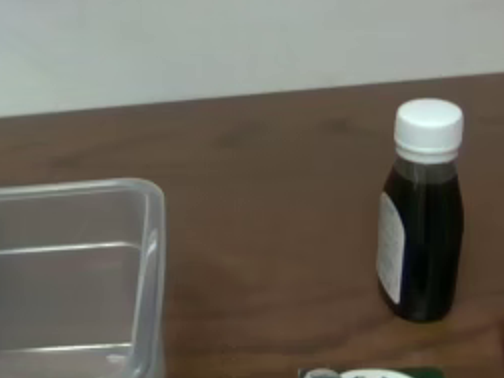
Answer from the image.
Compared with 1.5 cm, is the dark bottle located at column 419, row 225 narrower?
Nope
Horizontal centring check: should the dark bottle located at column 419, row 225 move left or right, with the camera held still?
left
